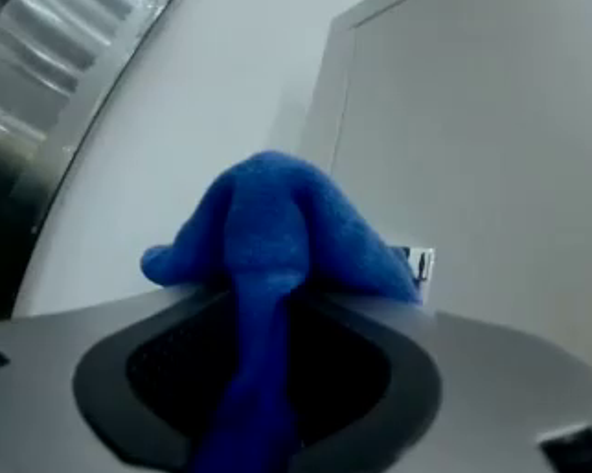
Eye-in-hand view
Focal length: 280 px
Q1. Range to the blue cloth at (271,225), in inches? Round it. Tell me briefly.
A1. Estimated at 4 inches.

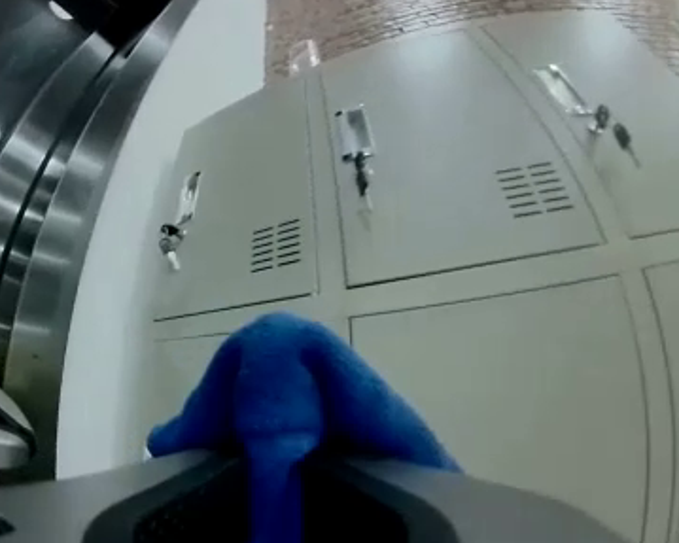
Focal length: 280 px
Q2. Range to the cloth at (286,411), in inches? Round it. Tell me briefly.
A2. Estimated at 3 inches.

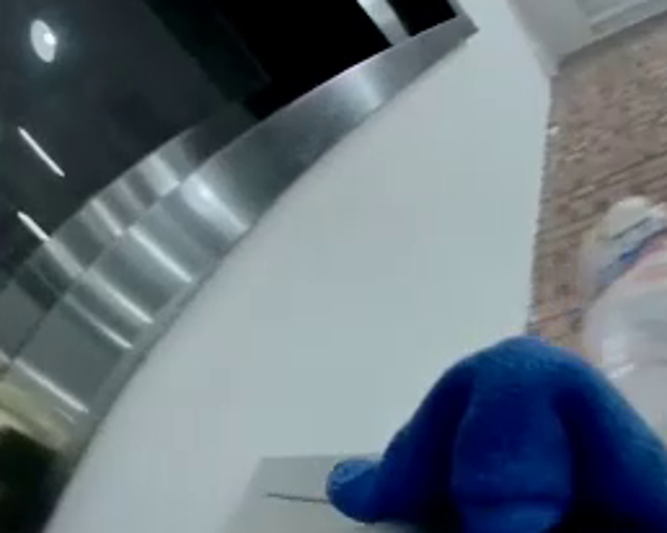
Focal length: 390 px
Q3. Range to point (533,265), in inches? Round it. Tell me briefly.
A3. Estimated at 36 inches.

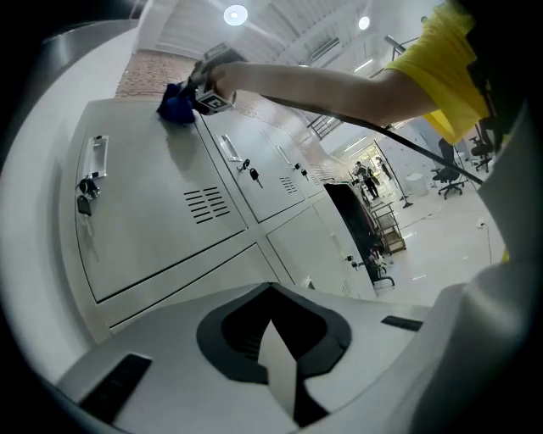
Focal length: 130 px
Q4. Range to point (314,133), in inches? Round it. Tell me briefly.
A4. Estimated at 168 inches.

